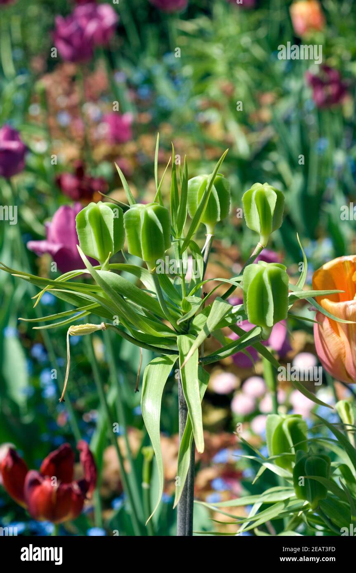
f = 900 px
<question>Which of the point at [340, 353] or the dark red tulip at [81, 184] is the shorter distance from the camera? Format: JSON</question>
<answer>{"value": "point at [340, 353]"}</answer>
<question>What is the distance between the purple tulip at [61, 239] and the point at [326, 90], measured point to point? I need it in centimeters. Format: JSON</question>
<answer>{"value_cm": 82.5}</answer>
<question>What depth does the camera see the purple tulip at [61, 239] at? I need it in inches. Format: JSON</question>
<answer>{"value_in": 30.7}</answer>
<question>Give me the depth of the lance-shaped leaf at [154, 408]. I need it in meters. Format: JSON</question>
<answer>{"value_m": 0.489}</answer>
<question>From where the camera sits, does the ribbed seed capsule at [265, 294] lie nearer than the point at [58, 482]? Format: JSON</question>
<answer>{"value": true}</answer>
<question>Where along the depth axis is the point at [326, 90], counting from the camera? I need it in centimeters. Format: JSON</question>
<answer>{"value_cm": 147.5}</answer>
